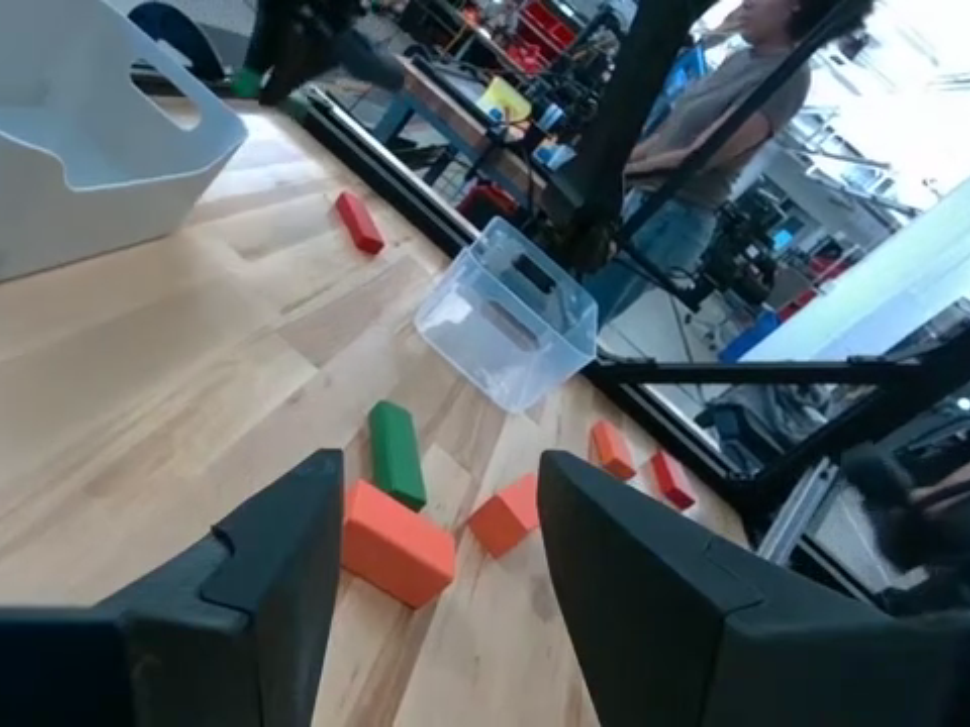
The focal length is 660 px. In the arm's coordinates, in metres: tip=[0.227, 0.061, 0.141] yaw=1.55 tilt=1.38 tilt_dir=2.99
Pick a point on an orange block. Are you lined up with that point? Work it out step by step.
Orange block: pixel (399, 552)
Where the gripper would land, going straight down: below the image
Error right in the image ≈ 0.088 m
Error up in the image ≈ 0.128 m
Image right, in the arm's axes = (cos(yaw), sin(yaw)) = (cos(1.55), sin(1.55)) = (0.021, 1.000)
Image up, in the arm's axes = (-sin(yaw), cos(yaw)) = (-1.000, 0.021)
Move = error right × image right + error up × image up = 0.088 × (0.021, 1.000) + 0.128 × (-1.000, 0.021) = (-0.126, 0.091) m
Goal = tip + move = (0.227, 0.061) + (-0.126, 0.091) = (0.101, 0.152) m
Length of the move = √((-0.126)² + 0.091²) = 0.155 m
Lined up (within 0.02 m)? 0.155 ≥ 0.02, so no
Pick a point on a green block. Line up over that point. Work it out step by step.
Green block: pixel (395, 445)
Where the gripper would land, going straight down: below the image
Error right in the image ≈ 0.092 m
Error up in the image ≈ 0.218 m
Image right, in the arm's axes = (cos(yaw), sin(yaw)) = (cos(1.55), sin(1.55)) = (0.021, 1.000)
Image up, in the arm's axes = (-sin(yaw), cos(yaw)) = (-1.000, 0.021)
Move = error right × image right + error up × image up = 0.092 × (0.021, 1.000) + 0.218 × (-1.000, 0.021) = (-0.216, 0.097) m
Goal = tip + move = (0.227, 0.061) + (-0.216, 0.097) = (0.011, 0.158) m
Length of the move = √((-0.216)² + 0.097²) = 0.237 m
Lined up already (within 0.02 m)? 0.237 ≥ 0.02, so no
